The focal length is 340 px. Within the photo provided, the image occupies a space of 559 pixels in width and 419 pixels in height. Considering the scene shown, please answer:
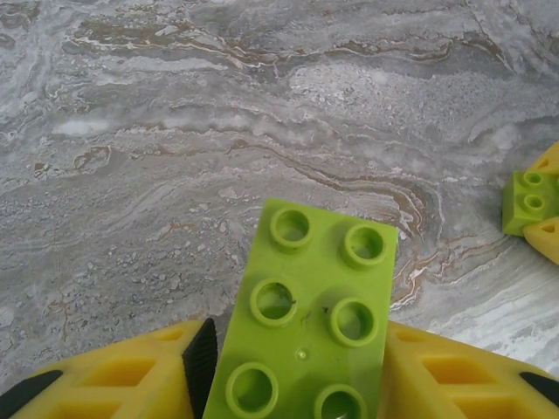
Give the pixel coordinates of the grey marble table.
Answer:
(175, 132)

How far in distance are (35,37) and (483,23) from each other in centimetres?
33.8

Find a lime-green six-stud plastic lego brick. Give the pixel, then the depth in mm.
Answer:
(310,279), 74 mm

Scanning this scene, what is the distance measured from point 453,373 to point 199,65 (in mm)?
235

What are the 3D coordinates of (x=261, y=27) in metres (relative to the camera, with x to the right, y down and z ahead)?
(-0.017, -0.137, 0.256)

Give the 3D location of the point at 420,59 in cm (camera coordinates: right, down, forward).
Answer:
(10.1, -11.1, 25.0)

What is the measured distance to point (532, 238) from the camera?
0.180 metres

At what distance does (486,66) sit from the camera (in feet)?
0.823

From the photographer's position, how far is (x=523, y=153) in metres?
0.220

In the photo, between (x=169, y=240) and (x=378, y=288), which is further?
(x=169, y=240)

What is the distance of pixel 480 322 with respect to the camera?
0.574 feet

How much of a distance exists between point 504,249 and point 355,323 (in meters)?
0.162

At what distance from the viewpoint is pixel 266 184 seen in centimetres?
20.2

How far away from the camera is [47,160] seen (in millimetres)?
201

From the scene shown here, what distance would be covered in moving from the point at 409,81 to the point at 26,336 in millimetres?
272

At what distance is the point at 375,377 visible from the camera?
0.067 meters

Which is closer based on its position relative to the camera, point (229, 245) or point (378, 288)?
point (378, 288)

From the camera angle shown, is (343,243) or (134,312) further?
(134,312)

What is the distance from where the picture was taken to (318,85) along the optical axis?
235mm
